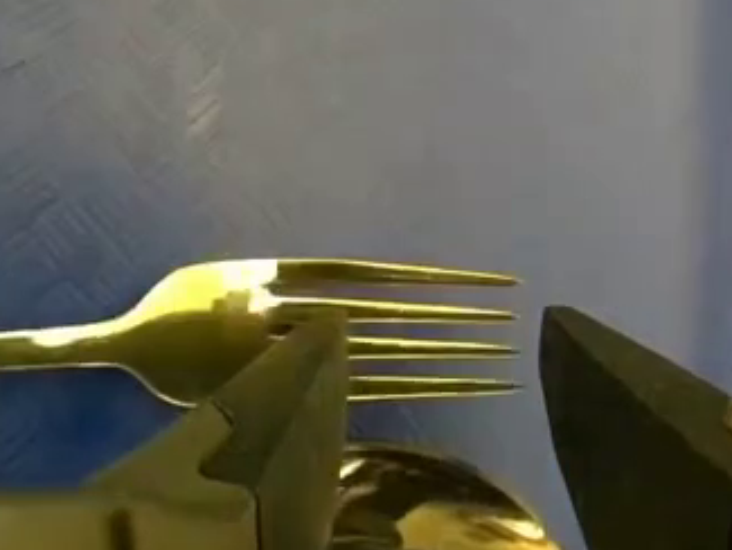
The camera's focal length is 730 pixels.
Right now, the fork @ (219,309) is 3.3 centimetres from the gripper tips.
